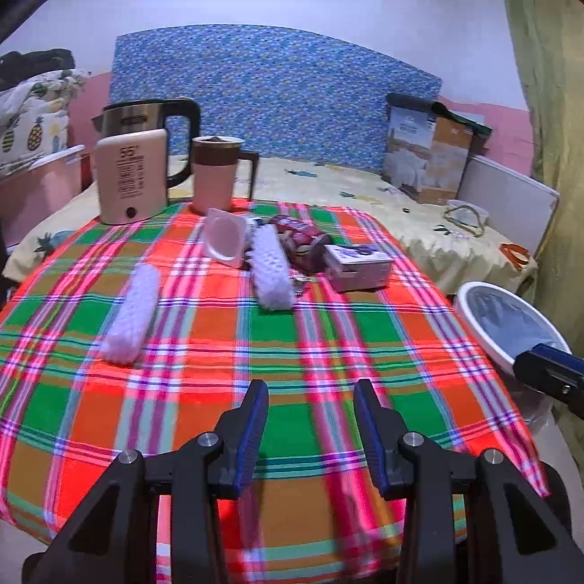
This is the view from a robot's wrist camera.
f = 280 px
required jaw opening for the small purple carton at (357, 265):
8 centimetres
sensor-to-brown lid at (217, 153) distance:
37 centimetres
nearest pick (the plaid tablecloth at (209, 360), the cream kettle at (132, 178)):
The plaid tablecloth
